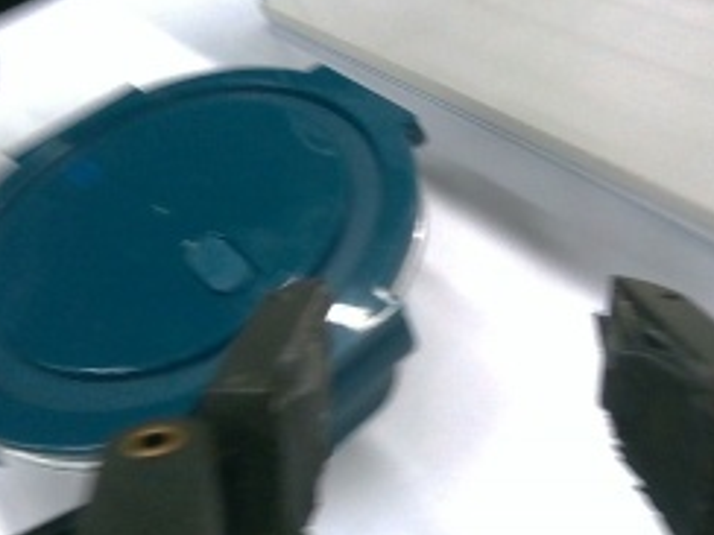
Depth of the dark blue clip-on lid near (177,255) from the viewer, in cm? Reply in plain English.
It's about 18 centimetres away.

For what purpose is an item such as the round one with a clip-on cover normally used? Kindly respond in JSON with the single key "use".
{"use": "storing food"}

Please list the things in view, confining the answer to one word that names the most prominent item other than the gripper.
Container

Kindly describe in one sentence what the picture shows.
The picture shows a round container with a dark teal clip-on lid on a white surface, with dark gripper fingers in the foreground and a pale, flat-sided object behind it.

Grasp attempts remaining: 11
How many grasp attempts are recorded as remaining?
11 grasp attempts

